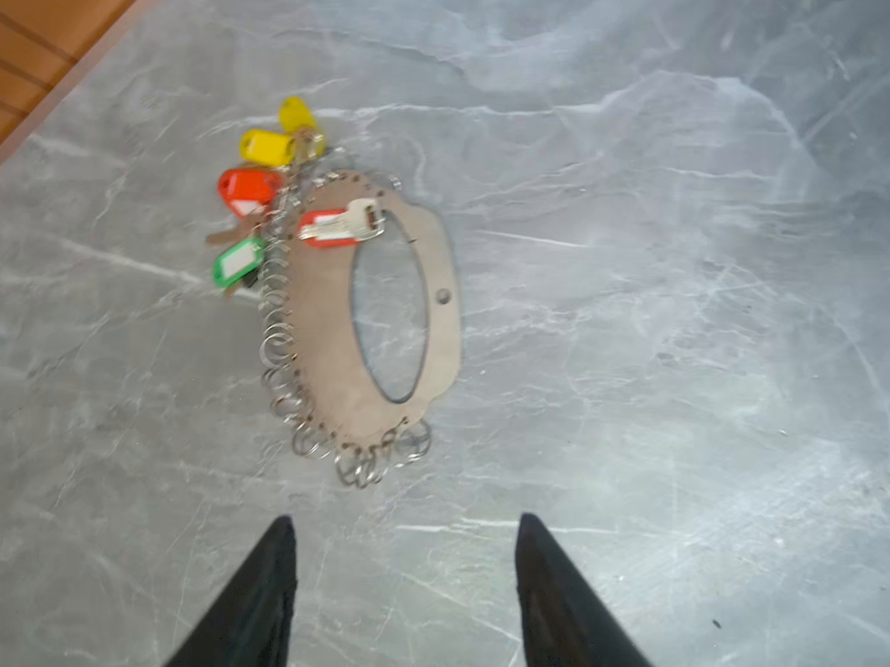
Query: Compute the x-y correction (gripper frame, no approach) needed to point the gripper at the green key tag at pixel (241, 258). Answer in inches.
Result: left 4.5 in, then down 1.3 in
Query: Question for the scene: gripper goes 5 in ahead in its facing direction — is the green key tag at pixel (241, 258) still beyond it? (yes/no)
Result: yes
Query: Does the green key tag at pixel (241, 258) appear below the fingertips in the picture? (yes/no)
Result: no
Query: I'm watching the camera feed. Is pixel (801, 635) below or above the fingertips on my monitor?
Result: below
